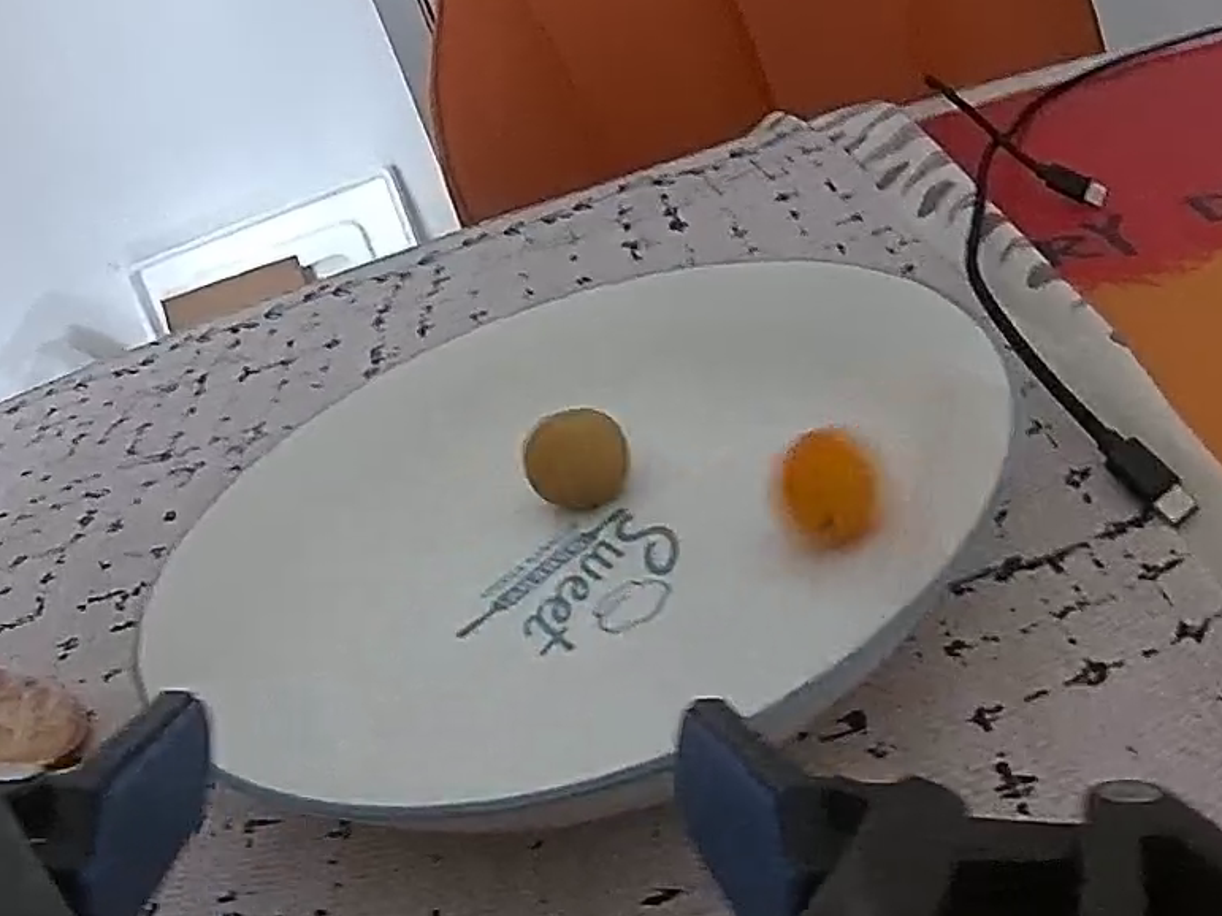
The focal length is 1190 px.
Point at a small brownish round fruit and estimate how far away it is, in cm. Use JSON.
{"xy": [574, 460], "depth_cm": 30.0}
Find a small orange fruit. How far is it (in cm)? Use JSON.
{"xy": [828, 484], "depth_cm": 24.3}
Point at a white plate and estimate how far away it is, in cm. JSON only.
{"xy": [404, 690], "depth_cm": 26.8}
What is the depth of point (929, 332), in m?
0.258
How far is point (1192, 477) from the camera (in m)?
0.215
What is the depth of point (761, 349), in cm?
30.7
